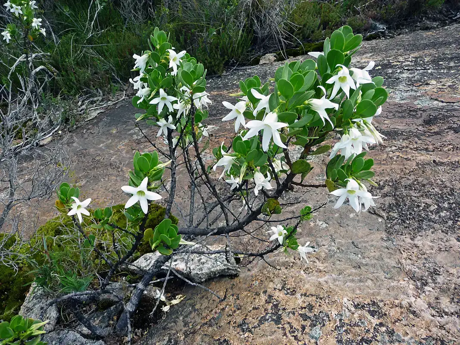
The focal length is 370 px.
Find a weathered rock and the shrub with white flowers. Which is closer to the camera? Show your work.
Weathered rock: at (195, 264), depth ≈ 81.1 cm
Shrub with white flowers: at (240, 158), depth ≈ 58.8 cm
Comparison: 58.8 < 81.1
Closer to the camera: shrub with white flowers
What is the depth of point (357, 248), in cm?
78.4
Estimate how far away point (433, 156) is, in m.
0.98
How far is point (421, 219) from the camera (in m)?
0.81
